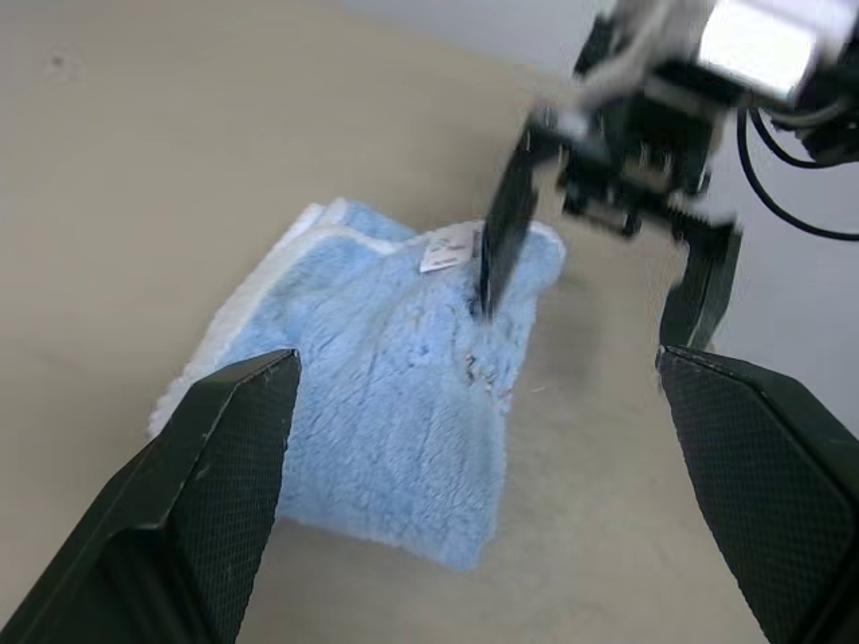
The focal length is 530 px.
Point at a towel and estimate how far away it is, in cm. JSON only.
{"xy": [391, 430], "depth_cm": 15.8}
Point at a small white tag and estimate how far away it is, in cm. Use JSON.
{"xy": [446, 250], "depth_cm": 21.2}
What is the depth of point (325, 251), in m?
0.220
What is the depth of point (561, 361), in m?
0.241
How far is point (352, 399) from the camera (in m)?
0.161
